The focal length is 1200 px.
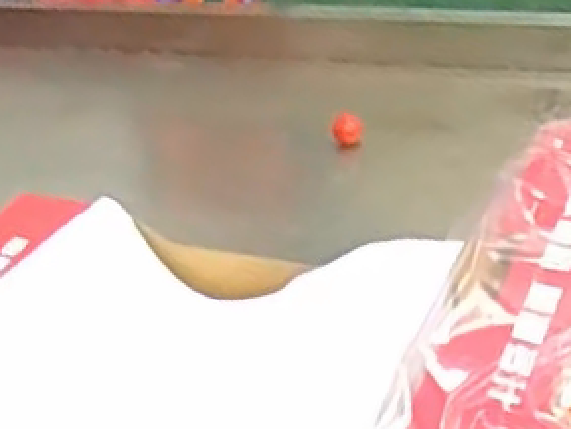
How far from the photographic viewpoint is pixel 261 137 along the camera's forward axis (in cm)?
118.2

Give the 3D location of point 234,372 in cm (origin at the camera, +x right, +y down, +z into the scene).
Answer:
(-3.6, 11.1, 84.3)

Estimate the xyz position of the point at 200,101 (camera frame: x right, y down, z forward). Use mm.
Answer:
(-86, -115, 1264)

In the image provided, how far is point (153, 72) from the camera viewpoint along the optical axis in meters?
1.331

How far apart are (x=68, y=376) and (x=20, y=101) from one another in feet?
1.894

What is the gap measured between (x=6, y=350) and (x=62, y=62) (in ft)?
2.099

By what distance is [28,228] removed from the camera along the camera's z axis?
904mm

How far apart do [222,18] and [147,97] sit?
12.7 centimetres

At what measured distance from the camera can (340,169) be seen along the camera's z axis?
44.06 inches

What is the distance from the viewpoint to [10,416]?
2.529ft

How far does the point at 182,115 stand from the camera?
1.245 meters

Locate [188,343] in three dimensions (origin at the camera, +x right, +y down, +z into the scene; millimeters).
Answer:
(-67, 90, 842)

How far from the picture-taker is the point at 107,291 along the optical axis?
0.833 meters

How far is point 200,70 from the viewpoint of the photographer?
4.326ft

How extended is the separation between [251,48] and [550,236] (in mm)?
748

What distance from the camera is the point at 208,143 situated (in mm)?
1185

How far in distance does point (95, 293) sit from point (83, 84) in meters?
0.548
